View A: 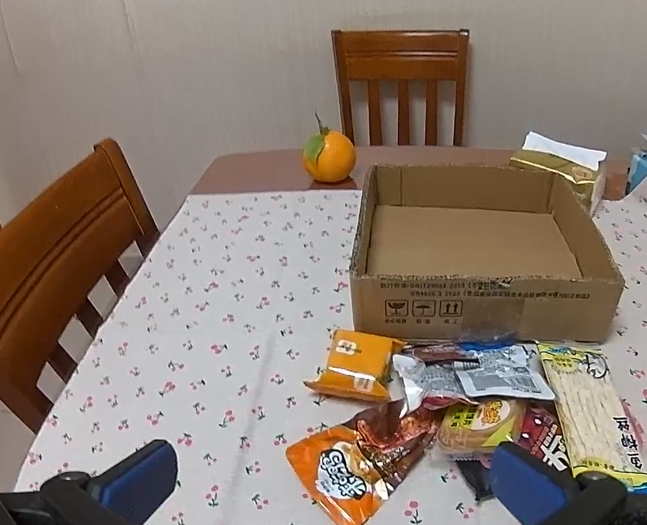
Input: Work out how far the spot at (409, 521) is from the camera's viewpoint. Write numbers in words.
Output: Three hundred one millimetres.
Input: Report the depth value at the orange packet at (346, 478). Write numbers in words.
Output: Three hundred twenty-six millimetres.
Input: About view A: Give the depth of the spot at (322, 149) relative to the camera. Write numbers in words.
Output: Seven hundred five millimetres.
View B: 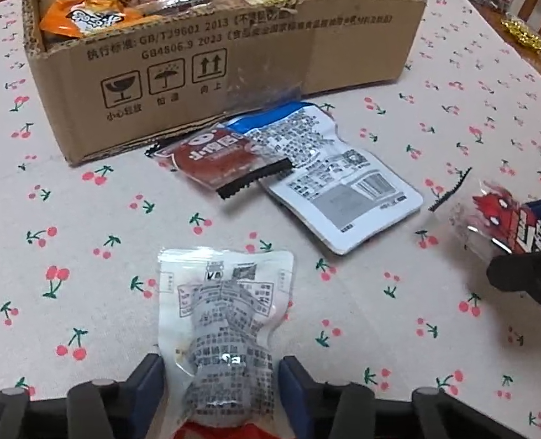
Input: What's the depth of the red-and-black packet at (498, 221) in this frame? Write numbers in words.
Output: One hundred eighty-two millimetres.
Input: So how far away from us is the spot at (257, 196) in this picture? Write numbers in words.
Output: Two hundred nineteen millimetres.
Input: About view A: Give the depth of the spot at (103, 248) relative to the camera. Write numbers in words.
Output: Six hundred forty-two millimetres.
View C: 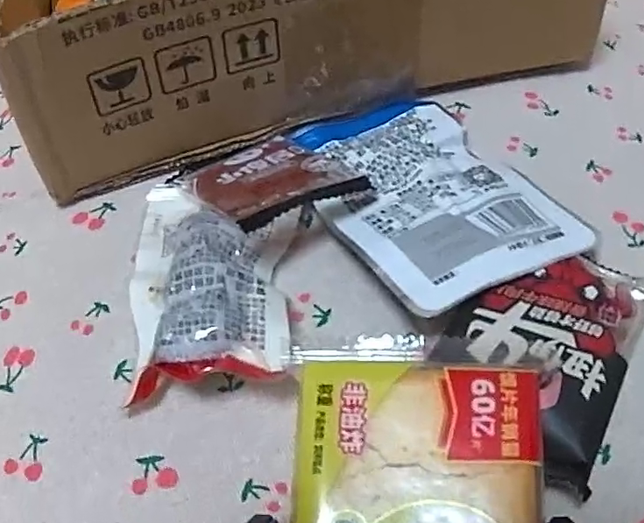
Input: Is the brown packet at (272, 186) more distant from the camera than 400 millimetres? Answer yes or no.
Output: No.
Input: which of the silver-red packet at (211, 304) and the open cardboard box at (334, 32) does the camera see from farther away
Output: The open cardboard box.
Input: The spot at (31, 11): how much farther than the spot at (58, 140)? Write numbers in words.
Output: Forty-three millimetres.
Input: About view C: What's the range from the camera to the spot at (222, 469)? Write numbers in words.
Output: One hundred seventy-two millimetres.
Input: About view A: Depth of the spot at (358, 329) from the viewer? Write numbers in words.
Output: Four hundred forty-three millimetres.
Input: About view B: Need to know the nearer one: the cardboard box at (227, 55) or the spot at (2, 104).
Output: The cardboard box at (227, 55).
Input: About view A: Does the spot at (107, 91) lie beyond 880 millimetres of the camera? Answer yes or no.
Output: Yes.
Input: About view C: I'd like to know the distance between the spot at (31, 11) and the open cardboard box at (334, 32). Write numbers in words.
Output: One hundred forty-five millimetres.
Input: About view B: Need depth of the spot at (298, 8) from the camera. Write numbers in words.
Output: Two hundred six millimetres.
